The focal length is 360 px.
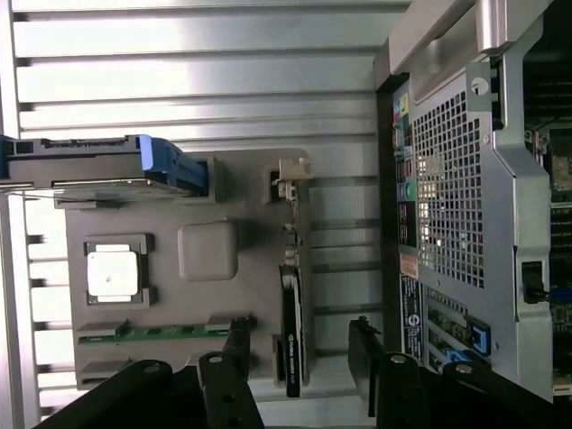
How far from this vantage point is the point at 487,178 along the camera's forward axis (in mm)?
179

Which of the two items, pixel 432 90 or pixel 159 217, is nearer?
pixel 432 90

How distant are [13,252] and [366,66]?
36.6 centimetres

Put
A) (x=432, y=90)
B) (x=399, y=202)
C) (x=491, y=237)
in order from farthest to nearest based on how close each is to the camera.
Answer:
(x=399, y=202), (x=432, y=90), (x=491, y=237)

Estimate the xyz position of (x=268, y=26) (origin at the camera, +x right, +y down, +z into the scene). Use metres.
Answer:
(-0.016, -0.170, 0.322)

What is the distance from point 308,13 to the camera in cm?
32.2

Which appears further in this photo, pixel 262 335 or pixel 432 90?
pixel 262 335

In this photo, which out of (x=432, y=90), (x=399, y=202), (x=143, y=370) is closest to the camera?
(x=143, y=370)

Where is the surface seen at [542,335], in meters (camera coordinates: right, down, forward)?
(0.119, 0.056, 0.162)

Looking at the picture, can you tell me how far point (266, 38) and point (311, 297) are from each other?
0.24m

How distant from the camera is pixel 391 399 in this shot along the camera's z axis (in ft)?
0.26

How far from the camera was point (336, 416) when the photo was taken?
0.33 m

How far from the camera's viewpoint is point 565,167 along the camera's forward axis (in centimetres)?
31.3

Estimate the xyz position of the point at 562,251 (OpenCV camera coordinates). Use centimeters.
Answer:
(24.8, 3.3, 31.5)

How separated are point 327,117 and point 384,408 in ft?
0.93

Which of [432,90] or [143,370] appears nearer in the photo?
[143,370]

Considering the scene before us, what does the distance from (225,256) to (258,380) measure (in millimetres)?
201

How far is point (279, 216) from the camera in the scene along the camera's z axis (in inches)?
12.73

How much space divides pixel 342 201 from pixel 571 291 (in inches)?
8.69

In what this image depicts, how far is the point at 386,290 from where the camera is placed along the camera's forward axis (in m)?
0.31

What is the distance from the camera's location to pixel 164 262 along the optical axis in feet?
1.04

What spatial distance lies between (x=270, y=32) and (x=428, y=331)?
0.30m

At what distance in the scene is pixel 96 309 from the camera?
30.4cm
